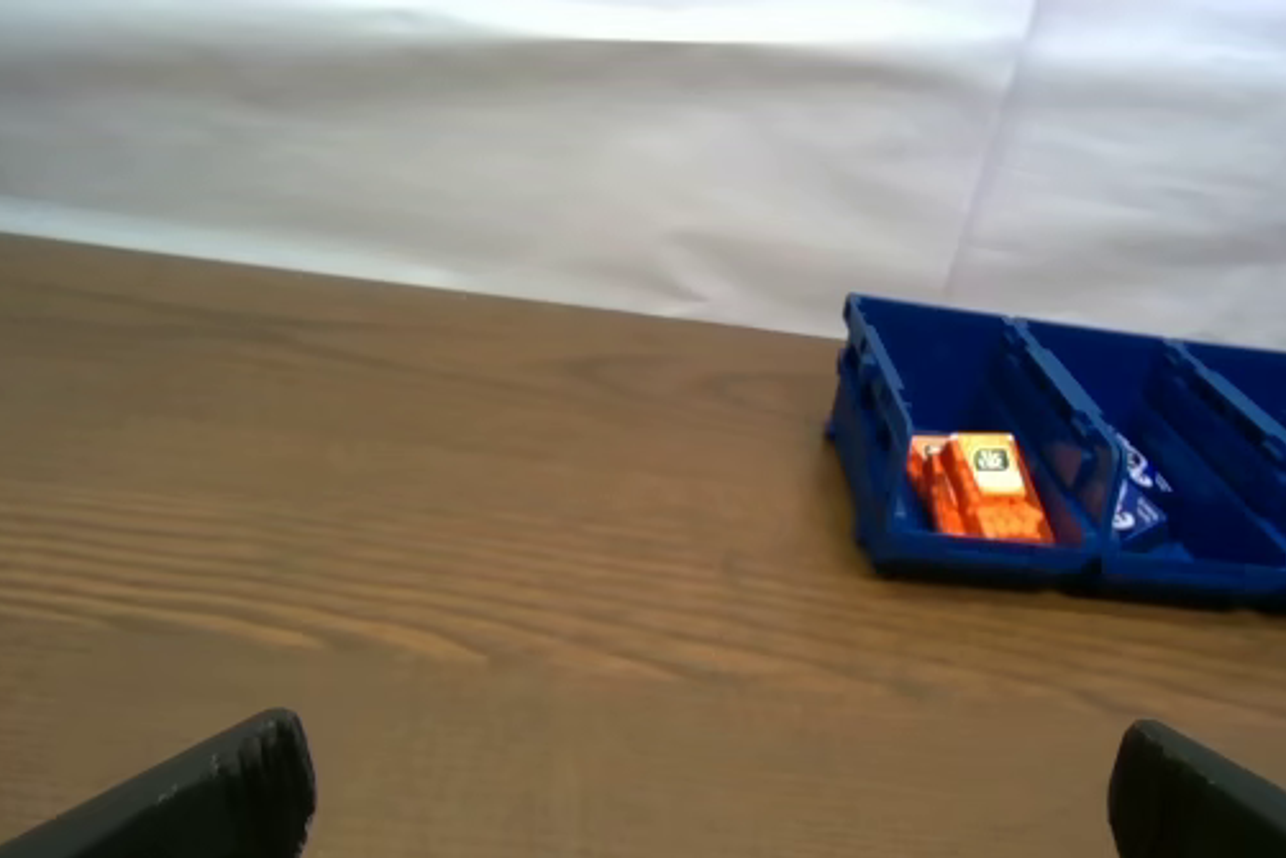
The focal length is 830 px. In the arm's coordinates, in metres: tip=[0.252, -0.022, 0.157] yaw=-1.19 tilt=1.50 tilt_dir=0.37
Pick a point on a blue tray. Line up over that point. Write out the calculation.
Blue tray: at (1266, 526)
Spot straight below the gripper: below the image
Gap right in the image ≈ 0.276 m
Gap up in the image ≈ 0.272 m
Image right, in the arm's axes = (cos(yaw), sin(yaw)) = (cos(-1.19), sin(-1.19)) = (0.372, -0.928)
Image up, in the arm's axes = (-sin(yaw), cos(yaw)) = (0.928, 0.372)
Move = gap right · image right + gap up · image up = 0.276 · (0.372, -0.928) + 0.272 · (0.928, 0.372) = (0.355, -0.155) m
New position = tip + move = (0.252, -0.022) + (0.355, -0.155) = (0.607, -0.177) m
Length of the move = √(0.355² + (-0.155)²) = 0.387 m
Lined up to begin with (within 0.02 m)? 0.387 ≥ 0.02, so no
